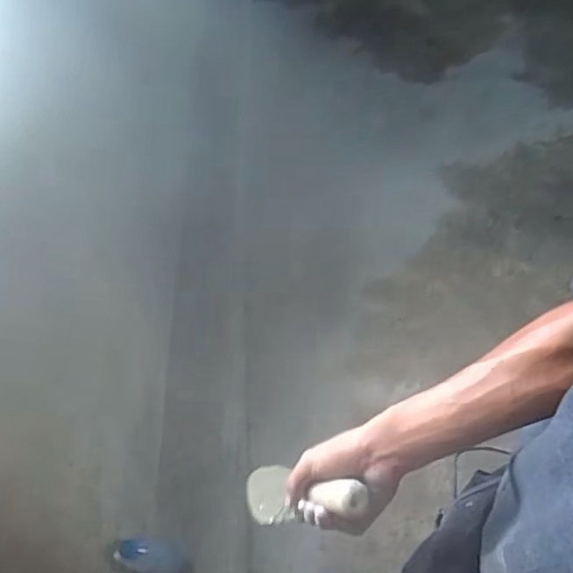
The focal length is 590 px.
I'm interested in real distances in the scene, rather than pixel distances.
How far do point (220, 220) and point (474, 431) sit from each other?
131.8 centimetres

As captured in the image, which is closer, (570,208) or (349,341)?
(349,341)

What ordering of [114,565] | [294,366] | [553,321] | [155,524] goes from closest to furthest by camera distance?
[553,321] → [114,565] → [155,524] → [294,366]

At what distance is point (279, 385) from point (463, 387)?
3.586 ft

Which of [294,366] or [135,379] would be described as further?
[294,366]

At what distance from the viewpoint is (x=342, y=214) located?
6.125 ft

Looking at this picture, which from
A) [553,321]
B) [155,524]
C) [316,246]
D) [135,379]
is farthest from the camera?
[316,246]

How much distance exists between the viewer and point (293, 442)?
4.913ft

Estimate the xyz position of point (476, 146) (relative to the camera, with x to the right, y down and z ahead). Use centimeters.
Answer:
(66.8, -49.2, 207.1)

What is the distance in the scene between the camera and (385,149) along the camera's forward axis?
2048mm

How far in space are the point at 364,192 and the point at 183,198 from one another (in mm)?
600

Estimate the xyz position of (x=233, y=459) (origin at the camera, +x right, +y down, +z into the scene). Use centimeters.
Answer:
(-13.0, 42.4, 144.2)

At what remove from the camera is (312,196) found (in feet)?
6.125

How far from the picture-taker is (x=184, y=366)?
1.495 meters

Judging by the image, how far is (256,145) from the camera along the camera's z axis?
6.360 ft

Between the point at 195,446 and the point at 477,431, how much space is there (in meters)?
1.041

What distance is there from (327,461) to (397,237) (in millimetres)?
1410

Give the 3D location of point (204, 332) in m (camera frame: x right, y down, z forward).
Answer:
(-0.214, 0.120, 1.537)

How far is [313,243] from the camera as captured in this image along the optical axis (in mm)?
1794

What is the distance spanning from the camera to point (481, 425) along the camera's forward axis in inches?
19.21

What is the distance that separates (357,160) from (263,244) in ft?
1.653

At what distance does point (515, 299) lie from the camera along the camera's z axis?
171.6cm

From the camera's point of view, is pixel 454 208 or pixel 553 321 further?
pixel 454 208
